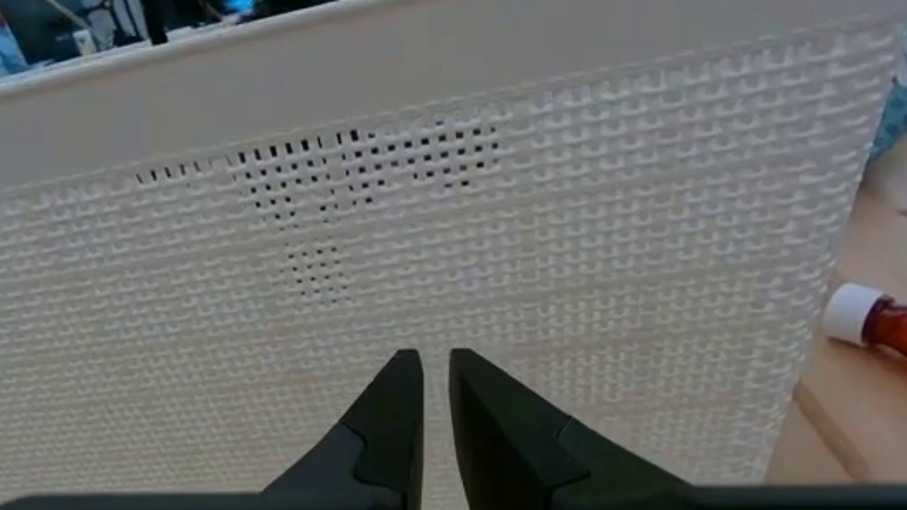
The along-axis distance from the fingertips to the orange vial works out to 16.7 cm.
The left-right offset of the orange vial with respect to the end effector is 24.6 cm right.
